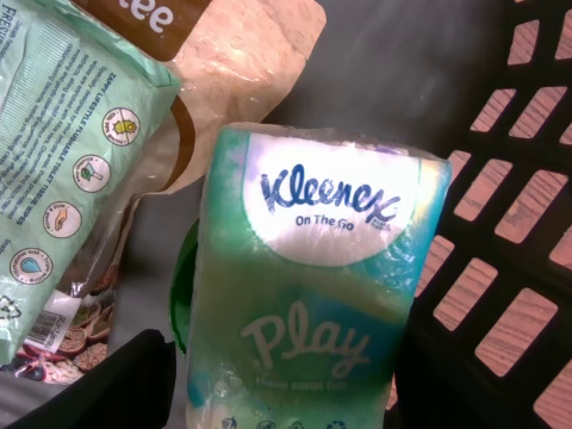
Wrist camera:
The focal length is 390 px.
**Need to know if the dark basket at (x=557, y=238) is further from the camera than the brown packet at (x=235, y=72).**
Nope

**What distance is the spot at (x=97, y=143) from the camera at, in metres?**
Roughly 0.129 metres

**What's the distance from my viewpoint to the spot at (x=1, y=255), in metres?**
Roughly 0.125 metres

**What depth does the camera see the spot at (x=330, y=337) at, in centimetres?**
Roughly 8.5 centimetres

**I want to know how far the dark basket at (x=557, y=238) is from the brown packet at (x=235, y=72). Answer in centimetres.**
Roughly 12.4 centimetres

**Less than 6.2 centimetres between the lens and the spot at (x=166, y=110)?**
Nope

